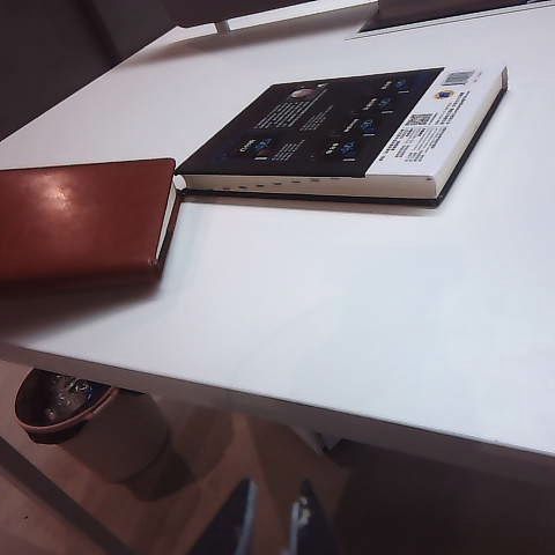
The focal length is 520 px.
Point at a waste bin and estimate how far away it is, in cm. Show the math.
Location: (112, 428)
Endpoints: (15, 410), (163, 447)
Apparent size = sqrt((163 - 15)^2 + (447 - 410)^2) = 153 px
Actual size ≈ 31.7 cm
Distance from the camera = focal length * actual size / apparent size = 520 * 31.7 / 153 = 107.7 cm
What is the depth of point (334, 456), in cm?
109.9
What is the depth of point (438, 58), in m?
0.550
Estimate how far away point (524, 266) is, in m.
0.285
